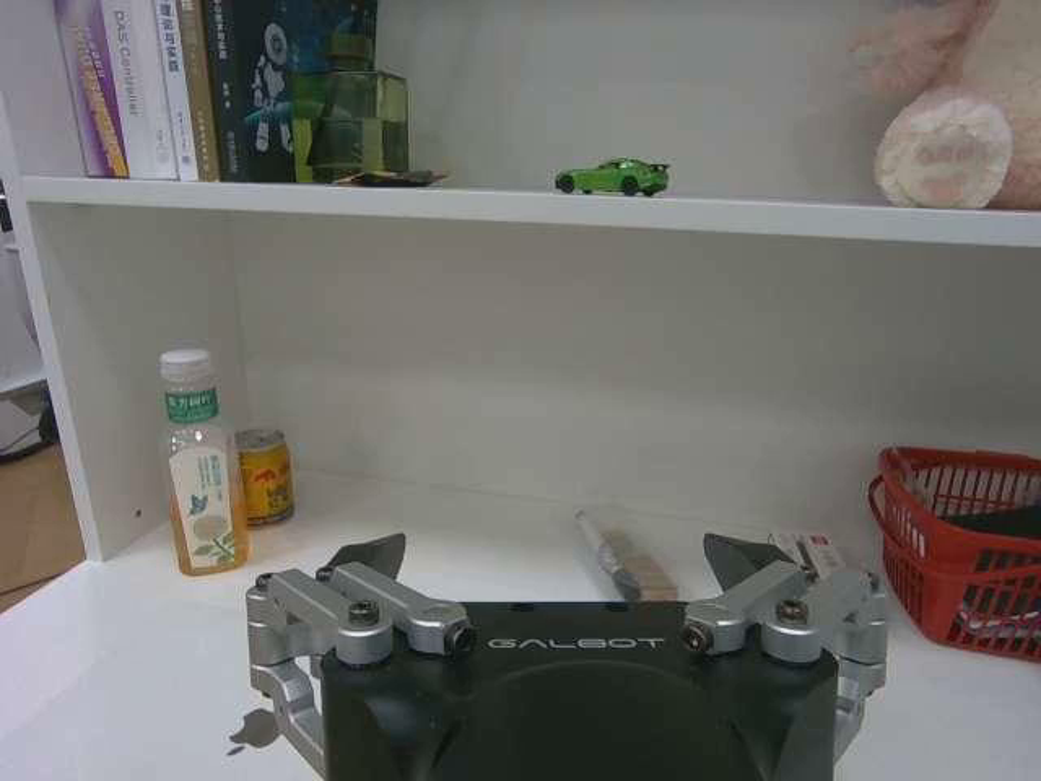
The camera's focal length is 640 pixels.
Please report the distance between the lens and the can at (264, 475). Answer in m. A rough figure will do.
Around 0.65 meters
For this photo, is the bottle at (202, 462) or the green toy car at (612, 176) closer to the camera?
The green toy car
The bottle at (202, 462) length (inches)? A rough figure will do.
Around 8 inches
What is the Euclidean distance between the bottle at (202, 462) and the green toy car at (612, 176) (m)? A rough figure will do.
Around 0.42 meters
